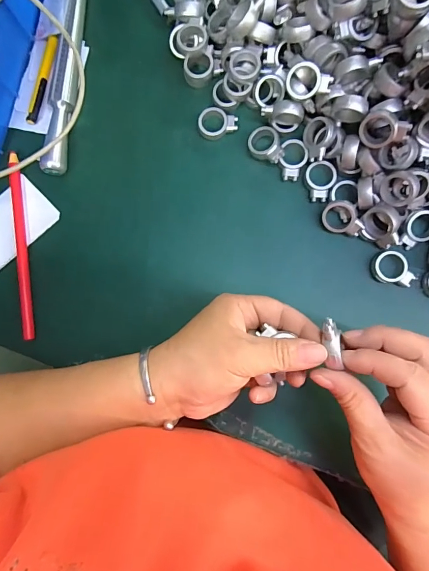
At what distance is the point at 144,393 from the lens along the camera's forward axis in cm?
23.1

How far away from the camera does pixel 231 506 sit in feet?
0.685

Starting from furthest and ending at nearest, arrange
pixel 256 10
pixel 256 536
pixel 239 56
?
pixel 239 56 > pixel 256 10 > pixel 256 536

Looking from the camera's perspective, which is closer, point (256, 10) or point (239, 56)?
point (256, 10)

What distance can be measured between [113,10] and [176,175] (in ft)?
0.566

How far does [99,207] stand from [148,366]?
0.165 meters

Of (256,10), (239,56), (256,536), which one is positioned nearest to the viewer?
(256,536)

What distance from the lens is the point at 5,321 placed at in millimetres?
321

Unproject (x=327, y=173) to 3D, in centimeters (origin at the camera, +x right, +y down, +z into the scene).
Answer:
(9.6, -9.6, 31.7)

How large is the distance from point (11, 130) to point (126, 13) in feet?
0.507

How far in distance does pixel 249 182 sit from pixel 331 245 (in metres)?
0.090

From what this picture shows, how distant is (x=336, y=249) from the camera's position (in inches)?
12.56

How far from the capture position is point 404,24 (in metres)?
0.258

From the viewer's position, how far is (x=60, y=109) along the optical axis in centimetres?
31.4

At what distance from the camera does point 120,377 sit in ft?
0.786

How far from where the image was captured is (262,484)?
0.786ft

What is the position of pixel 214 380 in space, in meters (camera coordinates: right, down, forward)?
(0.000, 0.057, 0.222)

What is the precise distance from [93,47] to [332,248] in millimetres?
288

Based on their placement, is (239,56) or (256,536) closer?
(256,536)

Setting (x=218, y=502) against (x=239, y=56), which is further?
(x=239, y=56)

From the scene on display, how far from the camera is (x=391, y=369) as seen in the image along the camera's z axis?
0.218 metres

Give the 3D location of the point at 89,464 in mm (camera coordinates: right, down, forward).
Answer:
(-67, 96, 194)

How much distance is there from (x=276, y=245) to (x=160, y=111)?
16.1cm
